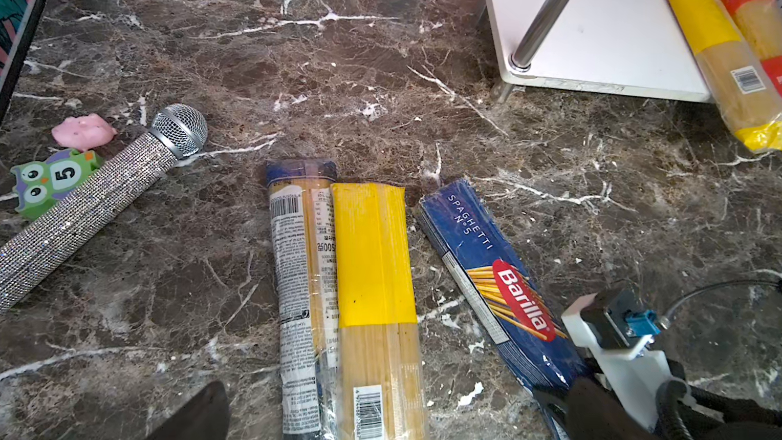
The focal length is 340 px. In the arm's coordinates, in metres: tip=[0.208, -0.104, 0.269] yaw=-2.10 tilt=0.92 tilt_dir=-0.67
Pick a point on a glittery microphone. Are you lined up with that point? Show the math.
Glittery microphone: at (42, 247)
Where the gripper would land if it went straight down: (344, 384)
Gap right in the picture ≈ -0.262 m
Gap up in the picture ≈ 0.103 m
Picture right, in the arm's axes = (cos(yaw), sin(yaw)) = (cos(-2.10), sin(-2.10)) = (-0.505, -0.863)
Picture up, in the arm's axes = (-sin(yaw), cos(yaw)) = (0.863, -0.505)
Move = gap right × picture right + gap up × picture up = -0.262 × (-0.505, -0.863) + 0.103 × (0.863, -0.505) = (0.221, 0.174) m
Target = tip + move = (0.208, -0.104) + (0.221, 0.174) = (0.429, 0.070) m
Length of the move = √(0.221² + 0.174²) = 0.281 m
Lined up (within 0.02 m)? 0.281 ≥ 0.02, so no
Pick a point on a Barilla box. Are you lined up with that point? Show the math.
Barilla box: at (536, 349)
Where the gripper would land if it went straight down: (344, 384)
Gap right in the picture ≈ 0.178 m
Gap up in the picture ≈ 0.026 m
Picture right, in the arm's axes = (cos(yaw), sin(yaw)) = (cos(-2.10), sin(-2.10)) = (-0.505, -0.863)
Picture up, in the arm's axes = (-sin(yaw), cos(yaw)) = (0.863, -0.505)
Move = gap right × picture right + gap up × picture up = 0.178 × (-0.505, -0.863) + 0.026 × (0.863, -0.505) = (-0.067, -0.167) m
Target = tip + move = (0.208, -0.104) + (-0.067, -0.167) = (0.141, -0.271) m
Length of the move = √((-0.067)² + (-0.167)²) = 0.180 m
Lined up (within 0.02 m)? 0.180 ≥ 0.02, so no
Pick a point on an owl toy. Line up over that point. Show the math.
Owl toy: at (48, 179)
Where the gripper would land if it went straight down: (344, 384)
Gap right in the picture ≈ -0.293 m
Gap up in the picture ≈ 0.172 m
Picture right, in the arm's axes = (cos(yaw), sin(yaw)) = (cos(-2.10), sin(-2.10)) = (-0.505, -0.863)
Picture up, in the arm's axes = (-sin(yaw), cos(yaw)) = (0.863, -0.505)
Move = gap right × picture right + gap up × picture up = -0.293 × (-0.505, -0.863) + 0.172 × (0.863, -0.505) = (0.296, 0.166) m
Target = tip + move = (0.208, -0.104) + (0.296, 0.166) = (0.504, 0.062) m
Length of the move = √(0.296² + 0.166²) = 0.339 m
Lined up before moving (within 0.02 m)? 0.339 ≥ 0.02, so no
